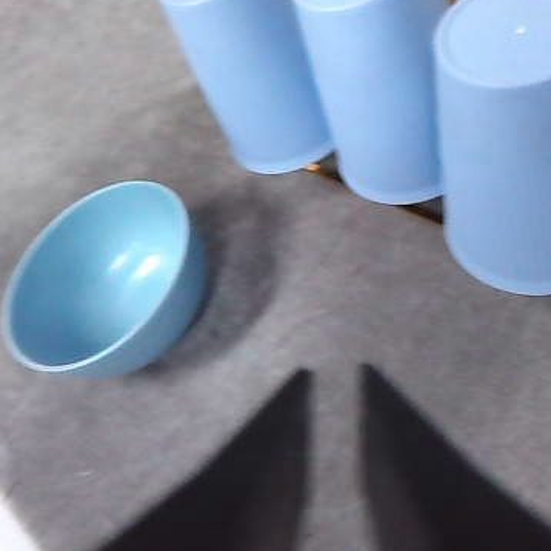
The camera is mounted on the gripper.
| the bowl seen at (106, 277) side relative to gripper (left/right) | left |
| depth of the bowl seen at (106, 277) | 43.8 cm |
